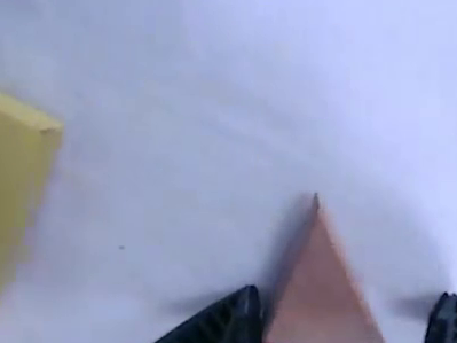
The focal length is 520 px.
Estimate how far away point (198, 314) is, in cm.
11.4
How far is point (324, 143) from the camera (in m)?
0.111
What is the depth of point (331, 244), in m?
0.118
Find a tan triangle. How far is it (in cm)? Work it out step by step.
Location: (324, 289)
Edge pixels: (265, 329), (357, 286)
Size in pixels = sqrt((357 - 265)^2 + (329 - 286)^2) = 102 px
True size ≈ 2.5 cm
Depth = focal length * true size / size in pixels = 520 * 2.5 / 102 = 12.7 cm
